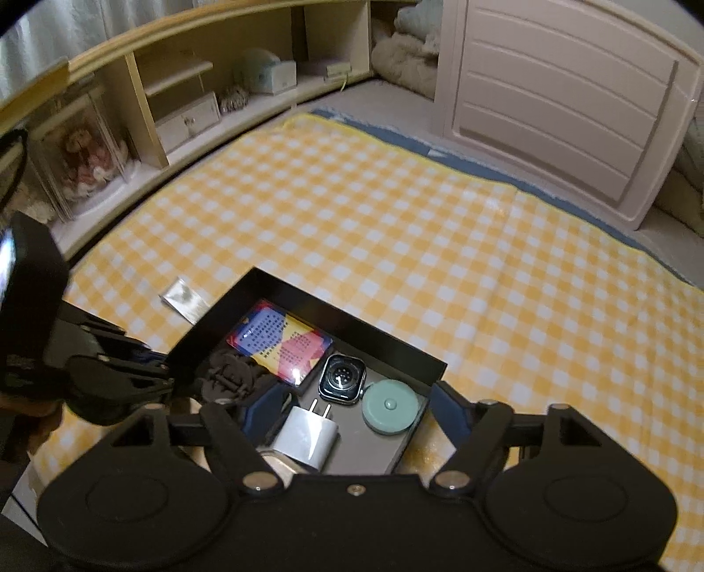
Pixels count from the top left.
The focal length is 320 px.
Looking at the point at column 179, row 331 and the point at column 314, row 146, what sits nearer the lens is the point at column 179, row 331.
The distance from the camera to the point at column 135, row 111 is 40 cm.
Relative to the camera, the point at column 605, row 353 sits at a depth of 31 cm.
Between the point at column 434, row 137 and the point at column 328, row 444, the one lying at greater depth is the point at column 434, row 137.
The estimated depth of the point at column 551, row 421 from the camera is 8 cm.
